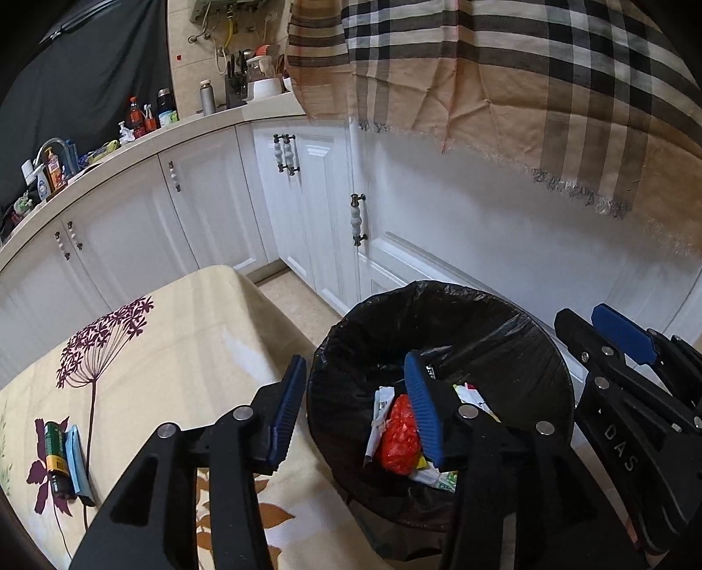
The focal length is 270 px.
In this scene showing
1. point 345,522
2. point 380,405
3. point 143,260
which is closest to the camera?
point 345,522

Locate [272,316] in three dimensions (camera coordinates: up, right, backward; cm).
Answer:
(-2.7, -9.9, -31.2)

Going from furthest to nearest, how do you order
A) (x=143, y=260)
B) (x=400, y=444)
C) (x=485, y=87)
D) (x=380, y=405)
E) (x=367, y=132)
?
1. (x=143, y=260)
2. (x=367, y=132)
3. (x=380, y=405)
4. (x=400, y=444)
5. (x=485, y=87)

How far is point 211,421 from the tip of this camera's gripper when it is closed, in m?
0.100

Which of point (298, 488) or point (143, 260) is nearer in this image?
point (298, 488)

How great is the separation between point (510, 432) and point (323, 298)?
0.923 meters

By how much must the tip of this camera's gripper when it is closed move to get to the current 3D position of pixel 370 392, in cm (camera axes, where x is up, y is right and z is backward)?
(-8.6, 2.0, -18.7)

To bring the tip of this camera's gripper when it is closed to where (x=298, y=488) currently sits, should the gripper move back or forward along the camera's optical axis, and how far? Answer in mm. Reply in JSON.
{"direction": "back", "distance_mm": 21}

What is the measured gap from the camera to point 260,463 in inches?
2.42

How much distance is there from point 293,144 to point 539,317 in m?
0.667

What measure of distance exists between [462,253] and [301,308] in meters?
0.779

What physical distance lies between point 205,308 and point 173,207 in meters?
0.823

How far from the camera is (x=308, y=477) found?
114mm

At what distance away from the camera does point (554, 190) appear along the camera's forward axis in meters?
0.223

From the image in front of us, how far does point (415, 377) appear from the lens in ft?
0.343

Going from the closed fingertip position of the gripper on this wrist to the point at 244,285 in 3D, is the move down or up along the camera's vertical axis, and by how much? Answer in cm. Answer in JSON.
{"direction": "up", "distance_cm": 4.4}

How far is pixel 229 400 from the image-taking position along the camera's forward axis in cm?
14.8

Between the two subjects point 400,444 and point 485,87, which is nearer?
point 485,87

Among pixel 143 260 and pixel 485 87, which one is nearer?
pixel 485 87

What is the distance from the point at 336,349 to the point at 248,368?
4.94 inches

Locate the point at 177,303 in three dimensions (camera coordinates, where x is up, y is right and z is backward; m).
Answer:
(-0.009, -0.172, -0.220)

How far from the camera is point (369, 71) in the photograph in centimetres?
26.8

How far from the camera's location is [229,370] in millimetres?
165

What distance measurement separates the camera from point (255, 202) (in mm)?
980

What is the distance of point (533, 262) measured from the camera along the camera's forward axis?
0.291 m

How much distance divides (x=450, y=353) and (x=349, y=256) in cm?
40.2

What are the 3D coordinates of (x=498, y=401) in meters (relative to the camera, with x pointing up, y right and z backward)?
(-0.130, 0.174, -0.274)
